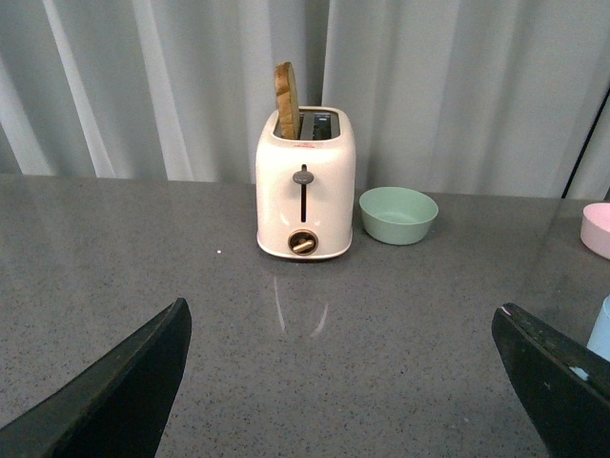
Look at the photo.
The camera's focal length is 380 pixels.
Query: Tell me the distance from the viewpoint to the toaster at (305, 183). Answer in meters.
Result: 0.441
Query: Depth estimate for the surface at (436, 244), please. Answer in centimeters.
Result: 58.1
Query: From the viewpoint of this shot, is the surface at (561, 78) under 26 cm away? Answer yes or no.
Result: No
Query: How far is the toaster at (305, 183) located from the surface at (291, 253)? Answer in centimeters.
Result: 10.9
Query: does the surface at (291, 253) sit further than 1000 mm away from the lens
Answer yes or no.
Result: No
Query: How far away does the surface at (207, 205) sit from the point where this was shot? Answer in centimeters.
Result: 68.6
